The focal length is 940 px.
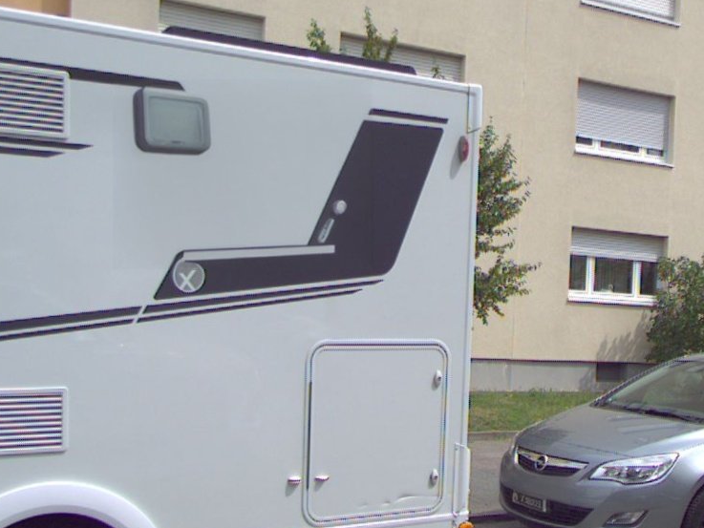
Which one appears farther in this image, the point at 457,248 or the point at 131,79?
the point at 457,248

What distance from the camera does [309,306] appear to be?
4481 mm

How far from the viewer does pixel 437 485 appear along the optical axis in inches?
189

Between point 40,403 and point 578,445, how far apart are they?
3.89 metres

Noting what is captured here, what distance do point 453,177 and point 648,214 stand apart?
15.3m

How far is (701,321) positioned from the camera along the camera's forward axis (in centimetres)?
1684

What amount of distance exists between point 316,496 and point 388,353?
77cm

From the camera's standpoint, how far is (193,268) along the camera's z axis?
4200mm

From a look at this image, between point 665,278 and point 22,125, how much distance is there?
1719 cm

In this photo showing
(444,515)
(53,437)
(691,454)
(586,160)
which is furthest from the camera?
(586,160)

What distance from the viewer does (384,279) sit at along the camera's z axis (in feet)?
15.2

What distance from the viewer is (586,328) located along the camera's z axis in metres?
18.4

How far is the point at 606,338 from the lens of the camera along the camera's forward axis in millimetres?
18614

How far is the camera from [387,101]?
466cm

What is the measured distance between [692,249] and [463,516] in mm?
16187

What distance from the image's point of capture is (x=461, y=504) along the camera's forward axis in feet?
15.4

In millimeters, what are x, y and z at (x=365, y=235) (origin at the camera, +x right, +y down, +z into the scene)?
(67, -128, 4590)

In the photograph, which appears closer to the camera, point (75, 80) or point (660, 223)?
point (75, 80)

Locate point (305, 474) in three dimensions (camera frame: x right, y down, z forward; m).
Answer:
(-0.22, 0.97, 4.46)

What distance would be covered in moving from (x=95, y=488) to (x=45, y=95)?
1568 mm

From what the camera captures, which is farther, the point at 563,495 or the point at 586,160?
the point at 586,160

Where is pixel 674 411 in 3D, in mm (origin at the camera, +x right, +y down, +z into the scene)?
(2385, 1038, 6776)

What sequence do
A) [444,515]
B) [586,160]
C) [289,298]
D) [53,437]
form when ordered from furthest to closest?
[586,160] > [444,515] > [289,298] > [53,437]
